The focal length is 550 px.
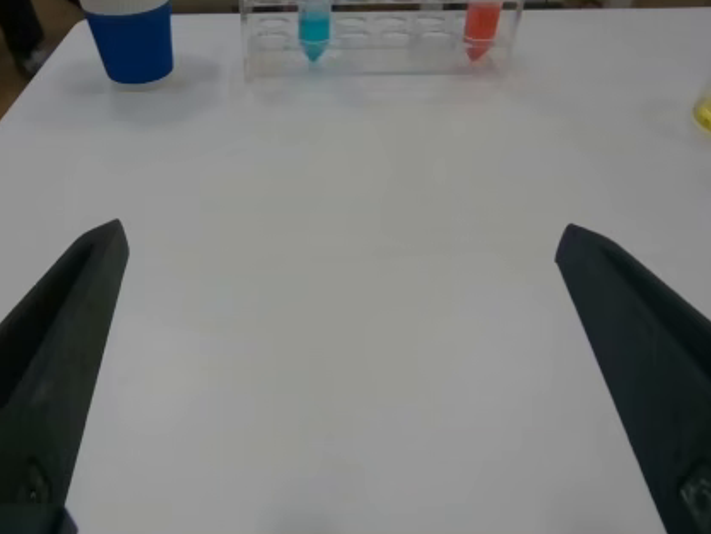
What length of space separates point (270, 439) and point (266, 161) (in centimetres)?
22.1

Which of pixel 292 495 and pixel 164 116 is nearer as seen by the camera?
pixel 292 495

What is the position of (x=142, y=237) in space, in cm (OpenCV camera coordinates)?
(-13.4, -1.8, 33.4)

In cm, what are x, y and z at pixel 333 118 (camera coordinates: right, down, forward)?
(-1.9, -12.1, 44.9)

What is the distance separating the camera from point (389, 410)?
0.260 metres

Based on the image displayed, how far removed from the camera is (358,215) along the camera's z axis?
0.361m

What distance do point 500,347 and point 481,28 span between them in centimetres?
31.8

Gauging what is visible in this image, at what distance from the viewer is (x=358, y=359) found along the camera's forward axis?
28.0 centimetres

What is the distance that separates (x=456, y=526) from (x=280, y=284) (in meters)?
0.153

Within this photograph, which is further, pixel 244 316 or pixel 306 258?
pixel 306 258

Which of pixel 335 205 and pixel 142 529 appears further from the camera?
pixel 335 205

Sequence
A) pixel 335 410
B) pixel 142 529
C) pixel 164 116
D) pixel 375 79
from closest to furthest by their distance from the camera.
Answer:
pixel 142 529
pixel 335 410
pixel 164 116
pixel 375 79

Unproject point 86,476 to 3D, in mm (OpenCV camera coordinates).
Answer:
(-116, 90, 226)

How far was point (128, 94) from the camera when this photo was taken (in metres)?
0.464

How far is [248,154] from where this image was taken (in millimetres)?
406

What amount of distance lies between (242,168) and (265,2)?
0.621ft

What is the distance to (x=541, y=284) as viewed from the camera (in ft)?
1.070

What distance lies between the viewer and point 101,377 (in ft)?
0.855

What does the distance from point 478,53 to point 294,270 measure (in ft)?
0.985

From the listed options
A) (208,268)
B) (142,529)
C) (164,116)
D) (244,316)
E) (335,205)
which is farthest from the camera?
(164,116)

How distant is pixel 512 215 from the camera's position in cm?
37.0

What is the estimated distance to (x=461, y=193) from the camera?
0.384 meters

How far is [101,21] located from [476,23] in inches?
12.39
